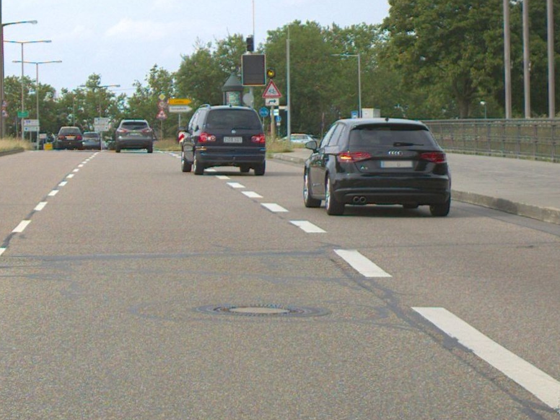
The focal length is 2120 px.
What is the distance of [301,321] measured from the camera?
15.2 meters

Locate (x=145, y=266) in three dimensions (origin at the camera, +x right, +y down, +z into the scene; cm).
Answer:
(-125, 52, 1973)

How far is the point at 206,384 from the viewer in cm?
1158

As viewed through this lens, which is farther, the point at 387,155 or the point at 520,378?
the point at 387,155

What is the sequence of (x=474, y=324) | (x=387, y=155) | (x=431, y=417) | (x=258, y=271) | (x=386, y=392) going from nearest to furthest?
(x=431, y=417) → (x=386, y=392) → (x=474, y=324) → (x=258, y=271) → (x=387, y=155)

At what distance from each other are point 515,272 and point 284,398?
8.79 meters

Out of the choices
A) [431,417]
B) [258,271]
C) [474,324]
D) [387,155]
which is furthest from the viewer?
[387,155]

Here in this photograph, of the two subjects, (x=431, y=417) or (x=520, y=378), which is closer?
(x=431, y=417)

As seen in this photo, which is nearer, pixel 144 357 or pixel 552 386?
pixel 552 386

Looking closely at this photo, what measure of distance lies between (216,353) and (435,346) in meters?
1.53

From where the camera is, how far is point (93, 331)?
14.2 metres

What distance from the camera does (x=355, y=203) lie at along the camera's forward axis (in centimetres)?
2970

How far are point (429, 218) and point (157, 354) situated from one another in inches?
603

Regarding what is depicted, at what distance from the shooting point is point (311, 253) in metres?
21.7

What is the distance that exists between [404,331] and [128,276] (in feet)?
15.1

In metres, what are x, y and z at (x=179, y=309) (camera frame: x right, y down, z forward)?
(-0.75, 0.74, 15.84)

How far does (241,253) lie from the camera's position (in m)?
21.5

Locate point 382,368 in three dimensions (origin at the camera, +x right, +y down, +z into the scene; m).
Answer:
(0.60, 0.92, 12.50)

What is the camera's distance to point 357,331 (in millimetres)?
14557

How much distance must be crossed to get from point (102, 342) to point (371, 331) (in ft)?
6.50

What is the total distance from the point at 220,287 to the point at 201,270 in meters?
1.78

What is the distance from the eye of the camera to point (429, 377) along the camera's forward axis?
12.1 meters

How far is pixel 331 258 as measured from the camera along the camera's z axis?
21.2 m
